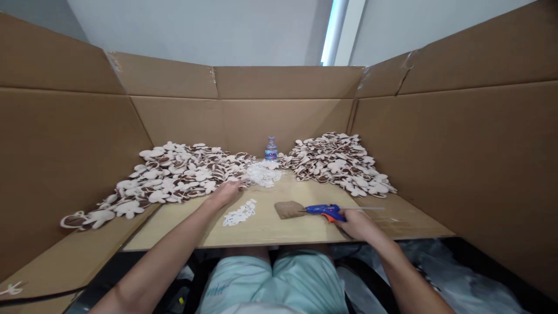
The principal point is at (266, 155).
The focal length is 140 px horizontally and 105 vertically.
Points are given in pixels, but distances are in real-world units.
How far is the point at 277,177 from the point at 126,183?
1.839 ft

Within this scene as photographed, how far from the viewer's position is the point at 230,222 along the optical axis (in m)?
0.390

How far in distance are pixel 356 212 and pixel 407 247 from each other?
2.033 ft

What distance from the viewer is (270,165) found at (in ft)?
2.378

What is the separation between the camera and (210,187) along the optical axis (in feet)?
1.724

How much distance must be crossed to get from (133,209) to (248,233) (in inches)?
14.05

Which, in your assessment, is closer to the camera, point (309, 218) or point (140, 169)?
point (309, 218)

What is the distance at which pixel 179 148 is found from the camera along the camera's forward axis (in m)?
0.679

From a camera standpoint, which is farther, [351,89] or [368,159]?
[351,89]

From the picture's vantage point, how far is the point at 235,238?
0.344m

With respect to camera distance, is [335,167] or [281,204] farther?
[335,167]

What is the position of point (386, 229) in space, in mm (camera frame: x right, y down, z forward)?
(321, 262, 367)

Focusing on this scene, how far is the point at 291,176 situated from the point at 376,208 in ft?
1.056

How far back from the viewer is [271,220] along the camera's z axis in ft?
1.303

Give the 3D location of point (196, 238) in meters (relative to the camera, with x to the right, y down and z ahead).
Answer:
(-0.157, 0.248, 0.309)

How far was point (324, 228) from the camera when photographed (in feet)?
1.218

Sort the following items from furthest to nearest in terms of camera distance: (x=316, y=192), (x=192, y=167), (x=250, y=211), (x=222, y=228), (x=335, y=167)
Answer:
1. (x=192, y=167)
2. (x=335, y=167)
3. (x=316, y=192)
4. (x=250, y=211)
5. (x=222, y=228)

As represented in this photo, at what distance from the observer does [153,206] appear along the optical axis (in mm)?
444

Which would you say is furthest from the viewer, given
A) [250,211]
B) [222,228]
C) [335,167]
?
[335,167]

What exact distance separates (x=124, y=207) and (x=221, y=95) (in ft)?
2.312

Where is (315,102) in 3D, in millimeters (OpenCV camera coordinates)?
(263, -373, 731)

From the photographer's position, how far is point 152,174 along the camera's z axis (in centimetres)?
55.0

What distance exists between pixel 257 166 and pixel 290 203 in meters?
0.323
